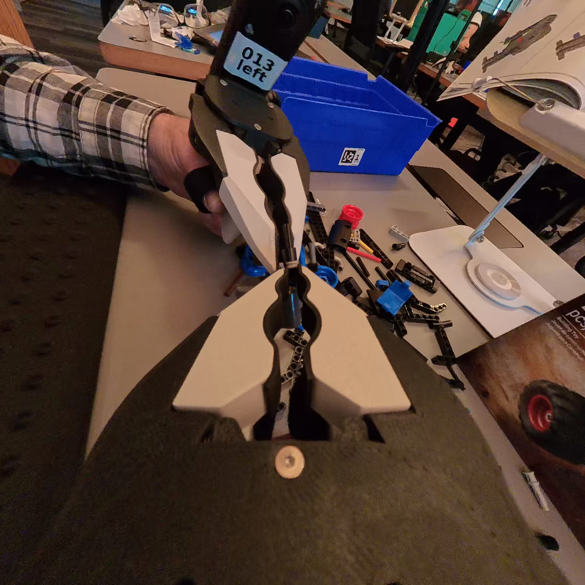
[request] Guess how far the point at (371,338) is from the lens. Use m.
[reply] About 0.084 m.
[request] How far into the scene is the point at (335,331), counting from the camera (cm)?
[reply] About 8.7 cm.
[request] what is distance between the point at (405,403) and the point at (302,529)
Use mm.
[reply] About 38 mm.
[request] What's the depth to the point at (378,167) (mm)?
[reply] About 456 mm.
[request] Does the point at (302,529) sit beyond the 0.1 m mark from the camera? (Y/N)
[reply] N.
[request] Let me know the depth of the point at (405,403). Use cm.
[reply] About 6.5 cm.
